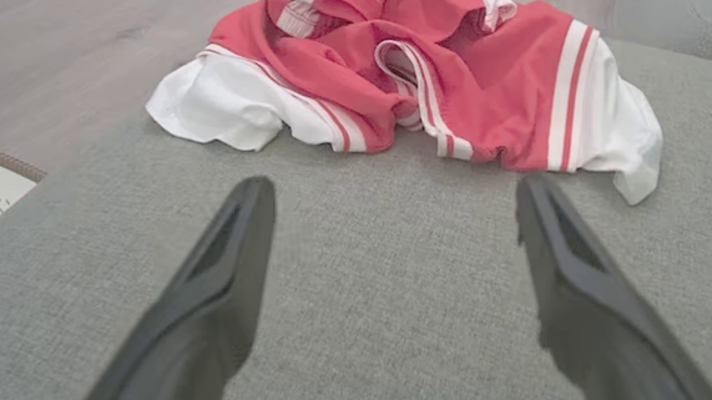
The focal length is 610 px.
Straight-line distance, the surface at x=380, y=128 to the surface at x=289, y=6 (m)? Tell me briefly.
From the surface at x=380, y=128 to the surface at x=289, y=6 it is 0.114 m.
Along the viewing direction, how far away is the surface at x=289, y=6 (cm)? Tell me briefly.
From the viewpoint of this photo, the surface at x=289, y=6 is 36.8 cm away.
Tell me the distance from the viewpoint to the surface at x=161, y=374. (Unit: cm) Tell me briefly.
The distance from the camera to the surface at x=161, y=374 is 7.2 cm.
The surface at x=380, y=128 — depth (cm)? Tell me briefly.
Looking through the camera, the surface at x=380, y=128 is about 31.1 cm away.
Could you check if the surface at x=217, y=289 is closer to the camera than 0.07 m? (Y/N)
N
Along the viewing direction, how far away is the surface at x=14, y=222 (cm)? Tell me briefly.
The surface at x=14, y=222 is at a depth of 28.8 cm.
